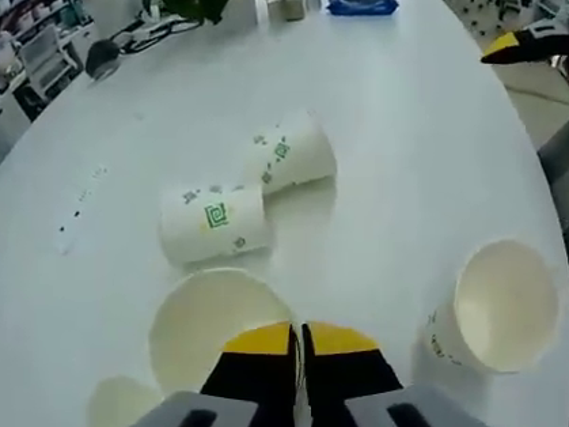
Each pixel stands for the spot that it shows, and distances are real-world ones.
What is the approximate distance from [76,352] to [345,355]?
0.30m

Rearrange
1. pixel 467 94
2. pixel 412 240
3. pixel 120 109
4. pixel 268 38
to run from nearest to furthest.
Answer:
pixel 412 240
pixel 467 94
pixel 120 109
pixel 268 38

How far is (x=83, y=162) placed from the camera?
0.42 metres

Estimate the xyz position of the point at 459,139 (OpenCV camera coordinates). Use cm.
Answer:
(21.2, -8.6, 29.5)

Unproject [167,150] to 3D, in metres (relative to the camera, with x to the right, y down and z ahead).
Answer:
(-0.166, -0.086, 0.378)

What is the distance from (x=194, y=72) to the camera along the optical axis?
0.51 m

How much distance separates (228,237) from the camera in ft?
0.73

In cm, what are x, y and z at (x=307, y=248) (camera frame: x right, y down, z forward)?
(2.1, 3.1, 25.8)

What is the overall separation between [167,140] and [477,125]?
1.418ft

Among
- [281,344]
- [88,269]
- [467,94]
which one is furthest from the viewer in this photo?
[467,94]

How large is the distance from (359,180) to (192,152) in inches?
8.56

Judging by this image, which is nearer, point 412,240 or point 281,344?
point 281,344

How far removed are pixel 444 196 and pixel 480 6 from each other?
4.30 m

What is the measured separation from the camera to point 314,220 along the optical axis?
273 millimetres

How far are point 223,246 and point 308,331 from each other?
133 millimetres

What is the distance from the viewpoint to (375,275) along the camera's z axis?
232mm

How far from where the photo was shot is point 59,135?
0.52 metres

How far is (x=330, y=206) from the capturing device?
0.915 feet

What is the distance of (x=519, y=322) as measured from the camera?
118 mm

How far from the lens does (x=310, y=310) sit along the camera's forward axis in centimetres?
22.7

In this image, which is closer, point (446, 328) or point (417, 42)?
point (446, 328)

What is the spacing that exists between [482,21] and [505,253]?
378.9 cm

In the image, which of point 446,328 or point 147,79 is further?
point 147,79
